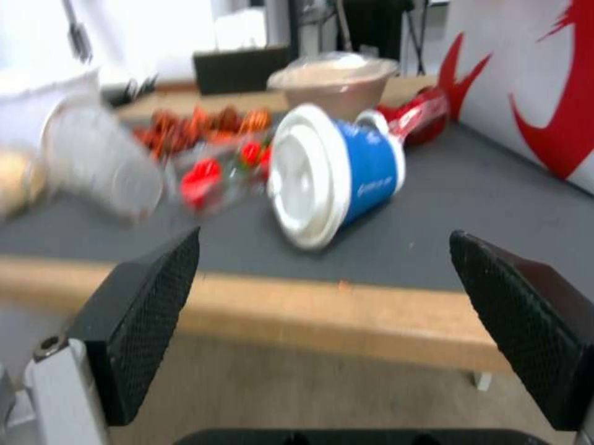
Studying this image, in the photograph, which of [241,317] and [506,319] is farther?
[241,317]

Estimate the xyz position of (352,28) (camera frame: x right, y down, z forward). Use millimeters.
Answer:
(419, -1135, 2305)

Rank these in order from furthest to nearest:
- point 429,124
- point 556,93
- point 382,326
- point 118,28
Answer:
point 118,28
point 429,124
point 556,93
point 382,326

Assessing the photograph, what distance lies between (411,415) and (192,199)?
93.9cm

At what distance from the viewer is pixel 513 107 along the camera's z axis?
359 millimetres

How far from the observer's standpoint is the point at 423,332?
19.7 cm

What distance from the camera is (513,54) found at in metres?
0.349

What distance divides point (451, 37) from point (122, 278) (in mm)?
524

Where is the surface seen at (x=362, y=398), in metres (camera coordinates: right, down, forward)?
(0.221, 0.445, 1.023)

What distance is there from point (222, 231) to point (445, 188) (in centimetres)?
24.3

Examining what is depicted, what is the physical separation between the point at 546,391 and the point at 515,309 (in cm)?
1.7

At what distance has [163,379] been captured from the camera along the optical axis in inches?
44.20

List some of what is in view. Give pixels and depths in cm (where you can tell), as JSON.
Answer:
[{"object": "crushed red can", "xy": [414, 114], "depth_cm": 37.0}, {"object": "blue-white lidded cup", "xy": [333, 173], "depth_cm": 22.4}, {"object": "beige bowl", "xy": [333, 80]}]

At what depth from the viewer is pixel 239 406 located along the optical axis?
1038 mm

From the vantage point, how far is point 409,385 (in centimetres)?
104.0

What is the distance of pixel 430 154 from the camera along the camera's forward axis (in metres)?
0.397

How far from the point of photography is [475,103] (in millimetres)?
423

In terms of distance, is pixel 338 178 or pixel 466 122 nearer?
pixel 338 178
